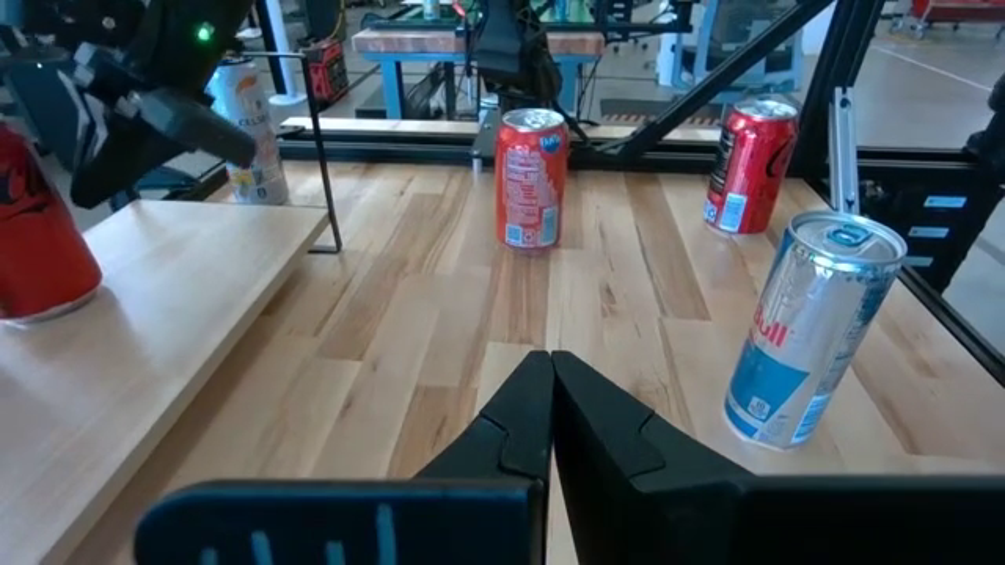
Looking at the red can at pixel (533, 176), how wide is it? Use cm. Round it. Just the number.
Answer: 6
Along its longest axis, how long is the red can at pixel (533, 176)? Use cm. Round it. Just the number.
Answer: 13
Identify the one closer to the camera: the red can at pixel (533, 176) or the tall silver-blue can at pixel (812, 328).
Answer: tall silver-blue can
